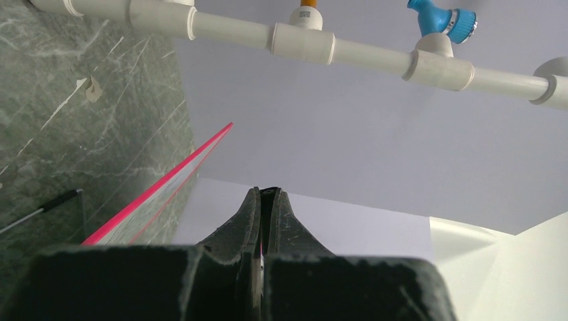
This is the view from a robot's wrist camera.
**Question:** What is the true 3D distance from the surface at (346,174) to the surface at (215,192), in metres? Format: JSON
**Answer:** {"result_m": 0.474}

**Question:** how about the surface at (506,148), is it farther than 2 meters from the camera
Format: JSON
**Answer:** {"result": false}

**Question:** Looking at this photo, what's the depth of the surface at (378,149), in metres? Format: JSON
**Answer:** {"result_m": 0.837}

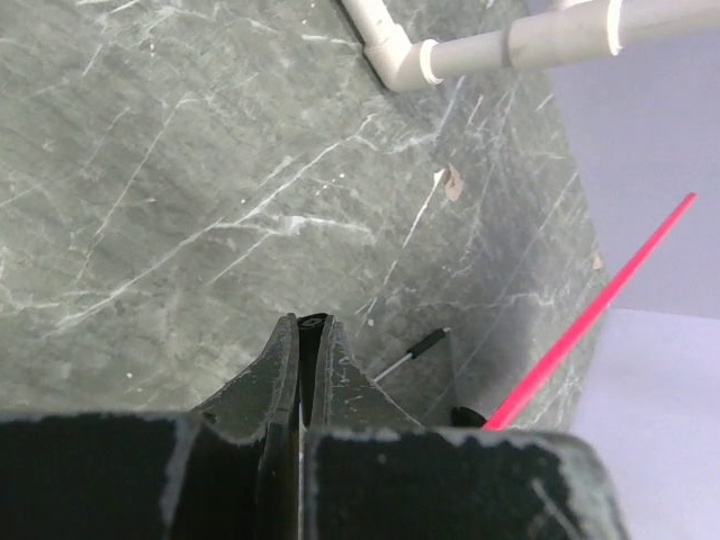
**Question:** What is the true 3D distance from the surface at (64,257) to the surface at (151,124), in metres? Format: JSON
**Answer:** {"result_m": 0.086}

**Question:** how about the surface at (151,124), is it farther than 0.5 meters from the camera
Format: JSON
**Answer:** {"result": false}

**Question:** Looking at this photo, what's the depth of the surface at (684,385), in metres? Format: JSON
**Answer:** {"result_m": 0.863}

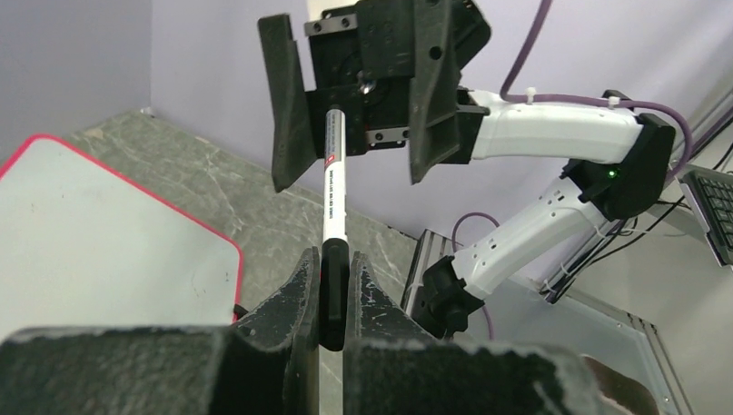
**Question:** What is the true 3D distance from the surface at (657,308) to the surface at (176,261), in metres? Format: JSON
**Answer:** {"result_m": 1.113}

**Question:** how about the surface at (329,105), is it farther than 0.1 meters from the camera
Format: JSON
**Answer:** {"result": true}

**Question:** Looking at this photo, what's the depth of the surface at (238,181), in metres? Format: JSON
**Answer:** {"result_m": 0.804}

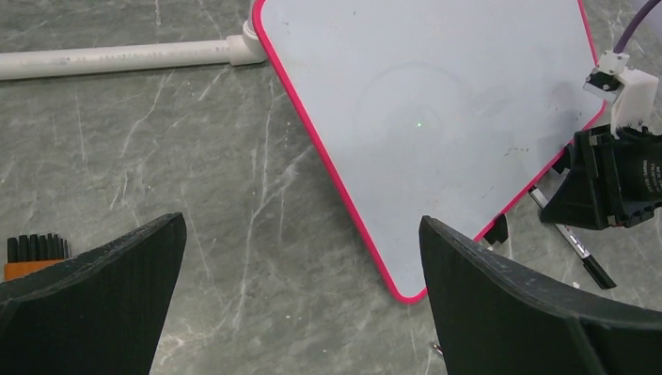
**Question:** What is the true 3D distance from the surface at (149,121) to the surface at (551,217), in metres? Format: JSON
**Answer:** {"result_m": 0.455}

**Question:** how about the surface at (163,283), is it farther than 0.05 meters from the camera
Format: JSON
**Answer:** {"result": true}

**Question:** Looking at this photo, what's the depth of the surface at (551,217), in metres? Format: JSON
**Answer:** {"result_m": 0.465}

